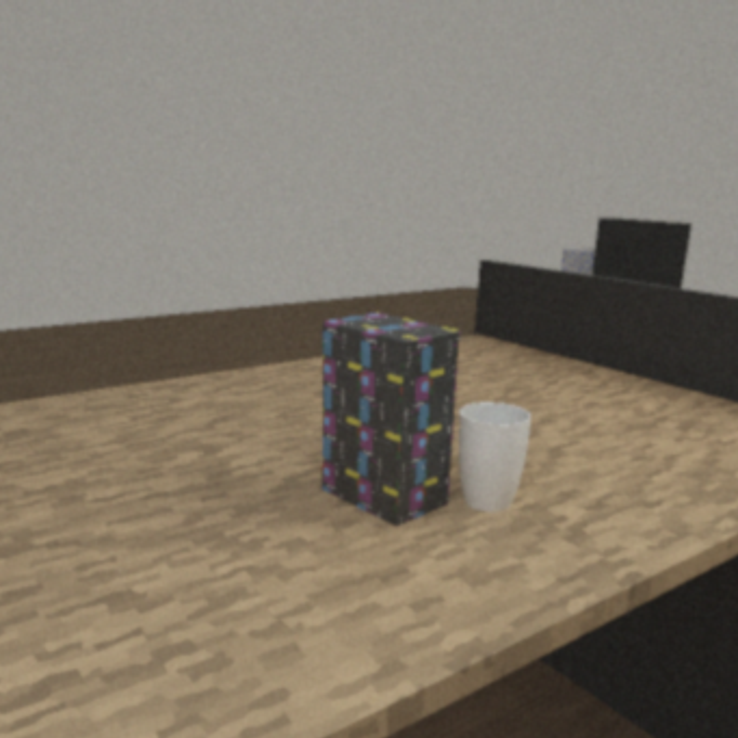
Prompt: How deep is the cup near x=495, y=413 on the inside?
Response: 9.9cm

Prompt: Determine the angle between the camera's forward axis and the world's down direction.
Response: 75 deg

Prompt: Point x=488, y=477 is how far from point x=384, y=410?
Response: 13.6cm

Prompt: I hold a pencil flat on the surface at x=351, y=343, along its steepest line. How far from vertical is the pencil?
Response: 1 deg

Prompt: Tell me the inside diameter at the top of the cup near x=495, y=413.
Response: 7.1cm

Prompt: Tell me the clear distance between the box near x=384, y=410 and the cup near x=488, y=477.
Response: 1.0cm

